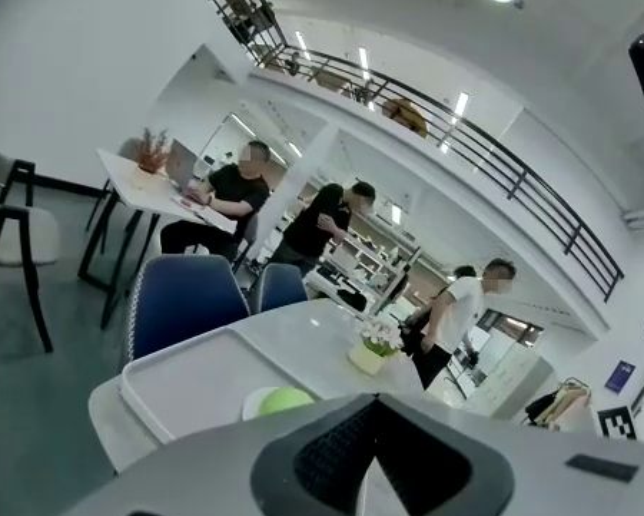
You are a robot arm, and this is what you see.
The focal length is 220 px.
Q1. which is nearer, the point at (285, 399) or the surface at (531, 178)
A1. the point at (285, 399)

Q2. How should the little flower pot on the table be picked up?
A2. Grip it gently around the pot and keep it upright, without squeezing the flowers.

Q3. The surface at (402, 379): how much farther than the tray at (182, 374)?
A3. approximately 1.5 feet

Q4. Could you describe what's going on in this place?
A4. This is a bright, white-walled indoor space with a railed upper level, tables and several chairs. One person in dark clothes sits at a table with a laptop, while others stand or walk further back. In the foreground, a pale table holds a tray, a rounded green object and a small pot of flowers.

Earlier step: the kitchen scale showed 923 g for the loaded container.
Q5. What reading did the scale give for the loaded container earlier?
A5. The scale showed 923 g for the loaded container.

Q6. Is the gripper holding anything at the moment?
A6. Nothing that can be seen.

